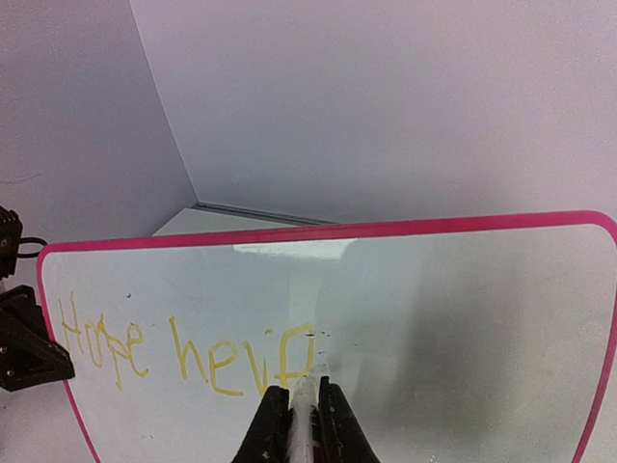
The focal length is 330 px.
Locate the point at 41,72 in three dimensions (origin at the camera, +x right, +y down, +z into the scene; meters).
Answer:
(-0.490, -0.301, 0.446)

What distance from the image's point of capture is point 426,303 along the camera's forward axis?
12.0cm

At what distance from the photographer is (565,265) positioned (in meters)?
0.11

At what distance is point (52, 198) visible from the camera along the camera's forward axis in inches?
20.62

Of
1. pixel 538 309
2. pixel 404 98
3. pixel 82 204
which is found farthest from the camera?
pixel 82 204

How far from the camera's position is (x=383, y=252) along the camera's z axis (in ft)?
0.40

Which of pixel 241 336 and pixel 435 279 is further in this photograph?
pixel 241 336

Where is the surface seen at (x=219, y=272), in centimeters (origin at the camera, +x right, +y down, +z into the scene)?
(-3.4, 1.7, 13.7)

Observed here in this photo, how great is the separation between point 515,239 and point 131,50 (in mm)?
788

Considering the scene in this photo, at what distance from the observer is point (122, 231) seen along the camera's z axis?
0.68 meters

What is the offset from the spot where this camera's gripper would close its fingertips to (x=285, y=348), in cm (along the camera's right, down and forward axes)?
(-0.9, -0.2, 4.1)

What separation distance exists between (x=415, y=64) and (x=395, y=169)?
0.17m

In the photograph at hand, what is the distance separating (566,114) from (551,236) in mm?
347

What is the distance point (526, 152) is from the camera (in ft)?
1.22

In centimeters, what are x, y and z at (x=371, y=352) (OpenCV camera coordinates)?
(2.9, 4.9, 12.7)

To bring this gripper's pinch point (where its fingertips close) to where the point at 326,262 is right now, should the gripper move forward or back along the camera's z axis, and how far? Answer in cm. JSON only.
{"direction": "forward", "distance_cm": 3.2}

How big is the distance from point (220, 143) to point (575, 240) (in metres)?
0.67

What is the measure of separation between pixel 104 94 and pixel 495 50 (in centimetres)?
70.5

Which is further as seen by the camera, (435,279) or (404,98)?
(404,98)

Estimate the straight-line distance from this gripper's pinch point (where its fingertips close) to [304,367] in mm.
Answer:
41

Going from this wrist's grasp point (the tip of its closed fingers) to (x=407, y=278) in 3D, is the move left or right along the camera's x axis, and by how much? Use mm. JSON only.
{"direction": "right", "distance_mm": 38}

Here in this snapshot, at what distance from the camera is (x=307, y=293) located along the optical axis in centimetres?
12.9

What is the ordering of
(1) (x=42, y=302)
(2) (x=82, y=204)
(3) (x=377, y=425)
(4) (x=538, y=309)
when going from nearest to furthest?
1. (4) (x=538, y=309)
2. (3) (x=377, y=425)
3. (1) (x=42, y=302)
4. (2) (x=82, y=204)

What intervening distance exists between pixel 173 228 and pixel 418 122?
557 millimetres

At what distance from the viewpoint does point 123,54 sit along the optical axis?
588 mm

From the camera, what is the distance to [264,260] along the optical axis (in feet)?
0.43
